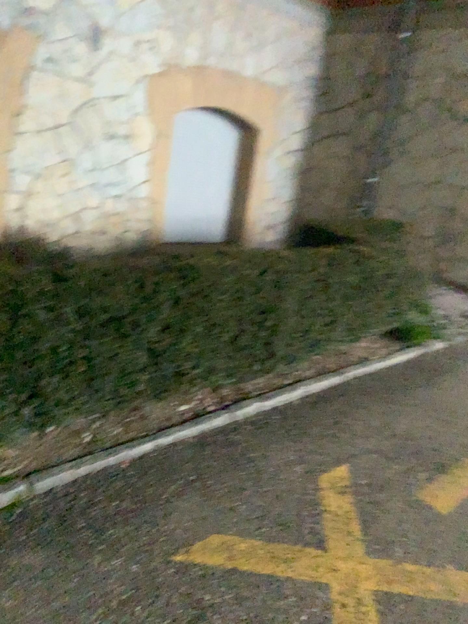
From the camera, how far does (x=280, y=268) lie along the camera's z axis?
2.72m

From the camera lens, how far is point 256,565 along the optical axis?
5.96 feet

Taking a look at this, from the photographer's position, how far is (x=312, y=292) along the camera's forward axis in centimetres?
290

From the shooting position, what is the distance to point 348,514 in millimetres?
2139

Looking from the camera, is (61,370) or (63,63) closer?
(61,370)

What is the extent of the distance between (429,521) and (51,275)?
1854mm

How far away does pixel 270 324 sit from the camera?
271 centimetres

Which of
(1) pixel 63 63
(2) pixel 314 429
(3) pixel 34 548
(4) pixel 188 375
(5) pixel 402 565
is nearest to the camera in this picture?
(3) pixel 34 548

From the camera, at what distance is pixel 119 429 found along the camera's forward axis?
2.41m

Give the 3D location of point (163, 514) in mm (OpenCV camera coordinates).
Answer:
(-269, 805, 1985)

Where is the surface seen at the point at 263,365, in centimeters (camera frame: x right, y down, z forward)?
(16, 32, 275)

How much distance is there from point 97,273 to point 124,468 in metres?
0.83

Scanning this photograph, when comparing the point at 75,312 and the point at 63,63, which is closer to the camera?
the point at 75,312

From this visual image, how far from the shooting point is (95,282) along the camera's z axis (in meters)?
2.08

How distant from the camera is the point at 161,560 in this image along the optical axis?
1.78m

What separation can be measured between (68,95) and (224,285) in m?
3.20

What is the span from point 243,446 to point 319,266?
3.60ft

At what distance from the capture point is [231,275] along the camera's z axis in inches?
100

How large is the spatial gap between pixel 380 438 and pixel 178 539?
1.32 meters

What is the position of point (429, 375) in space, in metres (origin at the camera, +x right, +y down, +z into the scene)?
(1.37, 0.49, 3.62)

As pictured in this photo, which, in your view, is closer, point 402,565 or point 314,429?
point 402,565

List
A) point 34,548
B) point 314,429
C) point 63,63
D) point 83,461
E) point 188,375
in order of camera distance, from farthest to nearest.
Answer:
point 63,63, point 314,429, point 188,375, point 83,461, point 34,548

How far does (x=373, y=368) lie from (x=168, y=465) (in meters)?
1.83
